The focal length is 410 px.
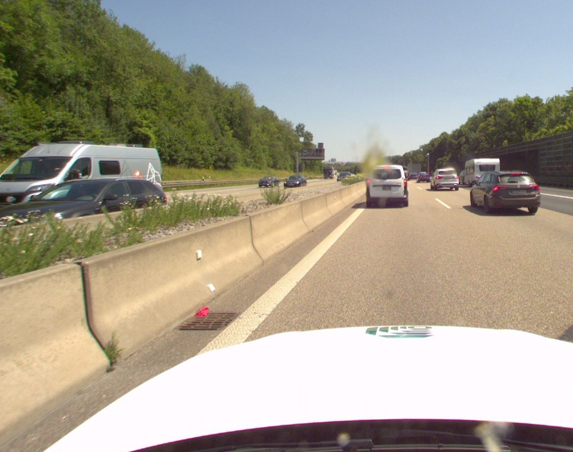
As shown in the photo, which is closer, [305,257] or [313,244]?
[305,257]

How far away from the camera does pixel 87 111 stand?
4409cm

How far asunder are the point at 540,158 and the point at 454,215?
33.4 m

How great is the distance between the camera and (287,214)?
9123 mm

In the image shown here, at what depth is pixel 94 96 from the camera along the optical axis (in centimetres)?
4873

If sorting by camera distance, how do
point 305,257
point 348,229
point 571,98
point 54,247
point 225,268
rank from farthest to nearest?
point 571,98 > point 348,229 > point 305,257 > point 225,268 > point 54,247

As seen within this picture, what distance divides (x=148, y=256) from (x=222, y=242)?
63.0 inches

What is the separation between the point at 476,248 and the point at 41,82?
143 feet

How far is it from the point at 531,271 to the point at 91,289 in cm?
514

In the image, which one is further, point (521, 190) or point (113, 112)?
point (113, 112)

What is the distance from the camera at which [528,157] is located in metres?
40.5

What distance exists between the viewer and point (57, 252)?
14.3 ft

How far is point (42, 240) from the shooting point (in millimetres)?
4686

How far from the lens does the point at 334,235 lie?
9.55 meters

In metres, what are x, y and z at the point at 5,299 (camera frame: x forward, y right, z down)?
(3.14, -1.64, 0.41)

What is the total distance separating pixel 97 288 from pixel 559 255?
638 centimetres

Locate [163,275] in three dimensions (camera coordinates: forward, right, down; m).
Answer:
(4.76, -1.16, 0.47)

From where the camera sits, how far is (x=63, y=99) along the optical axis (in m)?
43.1

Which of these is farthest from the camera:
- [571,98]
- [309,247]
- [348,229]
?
[571,98]

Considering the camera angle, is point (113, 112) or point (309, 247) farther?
point (113, 112)

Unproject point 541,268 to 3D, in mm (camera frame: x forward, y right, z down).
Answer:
(5386, 3699, 674)

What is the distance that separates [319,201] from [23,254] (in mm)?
9205

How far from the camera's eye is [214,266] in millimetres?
5739
